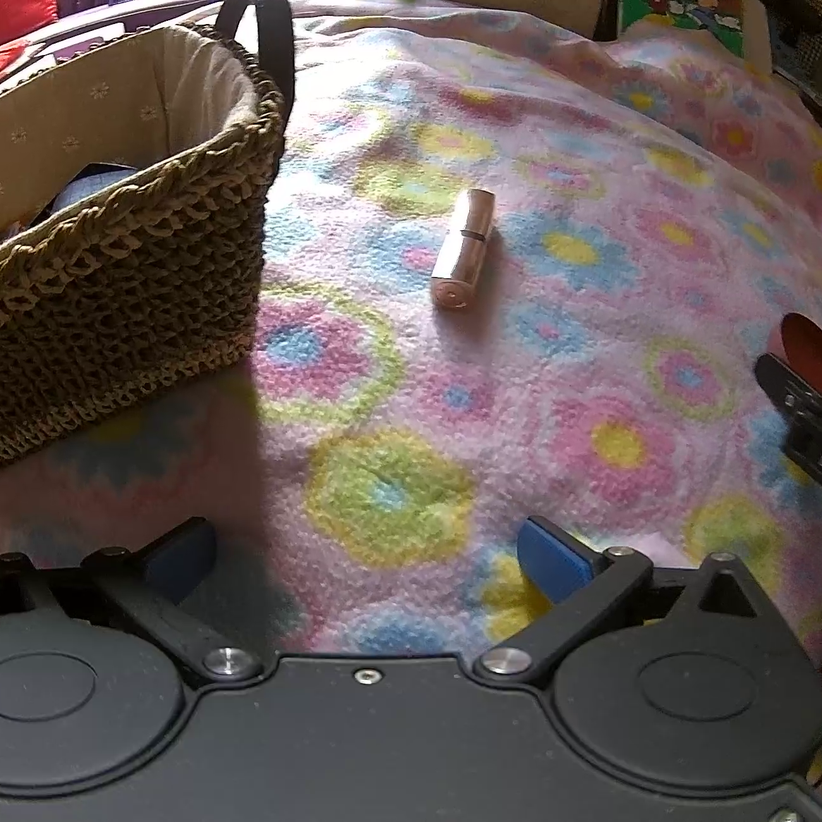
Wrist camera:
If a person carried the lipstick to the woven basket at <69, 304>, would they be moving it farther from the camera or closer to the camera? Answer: closer
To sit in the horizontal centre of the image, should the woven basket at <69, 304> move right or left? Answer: right
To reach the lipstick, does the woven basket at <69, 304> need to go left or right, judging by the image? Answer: right
